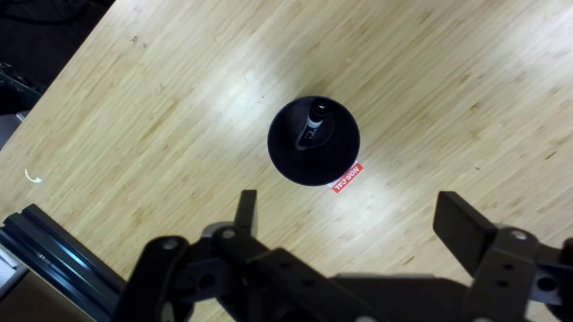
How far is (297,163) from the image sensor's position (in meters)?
0.368

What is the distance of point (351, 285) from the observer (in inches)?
3.57

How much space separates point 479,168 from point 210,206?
372 millimetres

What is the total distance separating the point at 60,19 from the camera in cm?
112.7

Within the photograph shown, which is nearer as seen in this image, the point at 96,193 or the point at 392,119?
the point at 392,119

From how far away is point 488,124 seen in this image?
0.424 meters

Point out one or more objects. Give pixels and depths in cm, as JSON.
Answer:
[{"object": "black marker", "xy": [309, 128], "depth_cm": 35.0}]

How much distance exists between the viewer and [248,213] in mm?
132

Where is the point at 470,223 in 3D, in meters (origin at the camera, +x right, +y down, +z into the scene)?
(0.073, 0.024, 0.131)

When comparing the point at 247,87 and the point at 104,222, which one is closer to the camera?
the point at 247,87

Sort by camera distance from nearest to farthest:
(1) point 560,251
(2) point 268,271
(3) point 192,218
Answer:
(2) point 268,271 < (1) point 560,251 < (3) point 192,218

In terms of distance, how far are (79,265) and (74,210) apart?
7.9 centimetres

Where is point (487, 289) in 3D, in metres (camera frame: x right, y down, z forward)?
(0.050, 0.032, 0.081)

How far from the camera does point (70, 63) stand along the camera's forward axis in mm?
419

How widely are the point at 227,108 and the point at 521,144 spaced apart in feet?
1.266

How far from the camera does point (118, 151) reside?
0.447 m

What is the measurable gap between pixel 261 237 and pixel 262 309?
386 mm

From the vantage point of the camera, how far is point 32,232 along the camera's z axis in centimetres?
45.6
